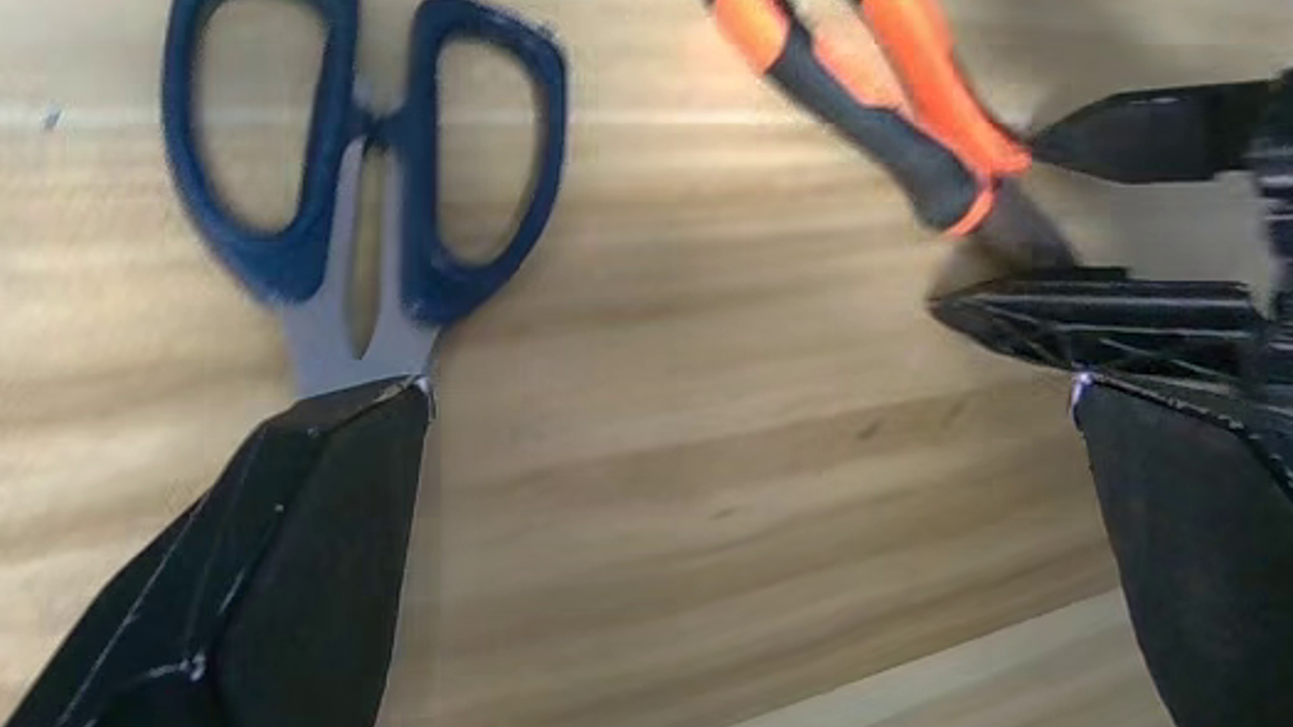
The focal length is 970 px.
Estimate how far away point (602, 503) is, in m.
0.20
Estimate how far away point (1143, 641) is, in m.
0.09
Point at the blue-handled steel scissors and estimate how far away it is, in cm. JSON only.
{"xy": [296, 269], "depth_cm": 18.5}
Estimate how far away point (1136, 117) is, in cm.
25.6
